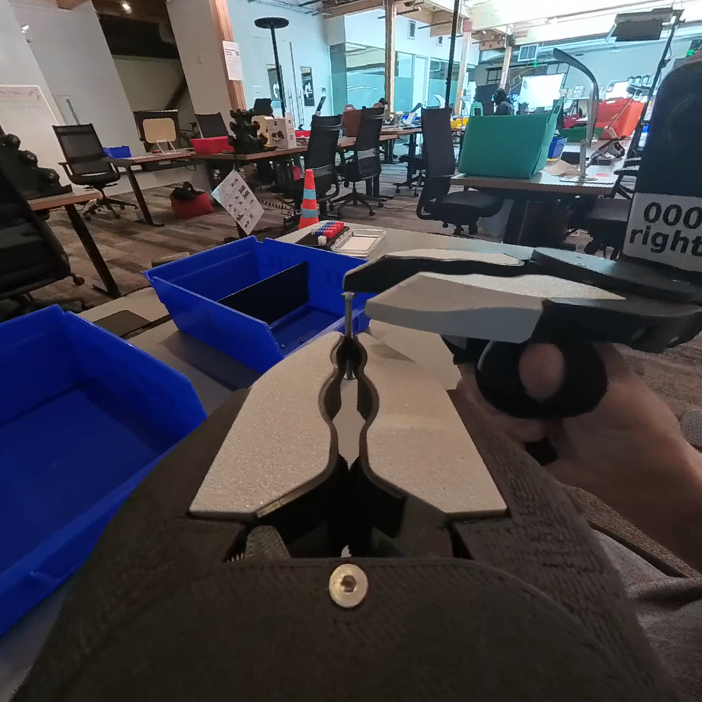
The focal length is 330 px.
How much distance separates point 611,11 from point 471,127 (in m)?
5.688

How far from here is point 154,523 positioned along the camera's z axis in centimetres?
6.1

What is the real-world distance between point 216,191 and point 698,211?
9.837 feet

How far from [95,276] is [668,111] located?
3537 mm

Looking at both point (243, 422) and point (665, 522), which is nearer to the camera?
point (243, 422)

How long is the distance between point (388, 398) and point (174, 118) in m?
5.038

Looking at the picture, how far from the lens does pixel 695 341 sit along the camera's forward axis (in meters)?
1.647

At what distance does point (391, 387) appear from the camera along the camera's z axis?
9.6 cm

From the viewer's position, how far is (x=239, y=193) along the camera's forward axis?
2765mm

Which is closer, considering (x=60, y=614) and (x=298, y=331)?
(x=60, y=614)

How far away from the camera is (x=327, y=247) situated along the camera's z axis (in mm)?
810

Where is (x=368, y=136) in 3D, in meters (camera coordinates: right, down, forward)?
(0.187, -2.344, 3.659)

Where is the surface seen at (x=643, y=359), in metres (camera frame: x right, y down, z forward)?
(1.404, 0.044, 1.569)

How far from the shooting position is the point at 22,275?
1.672 meters

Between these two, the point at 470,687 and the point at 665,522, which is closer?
the point at 470,687

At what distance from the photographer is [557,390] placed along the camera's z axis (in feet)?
0.394

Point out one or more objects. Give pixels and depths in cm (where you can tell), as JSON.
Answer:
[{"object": "black divider", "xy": [257, 292], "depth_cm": 49.4}, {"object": "grey table", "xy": [198, 376]}, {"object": "thin silver metal screw", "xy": [348, 335], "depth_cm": 12.6}, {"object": "clear plastic parts case", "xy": [358, 240]}]

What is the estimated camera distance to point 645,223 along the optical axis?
15.8 cm
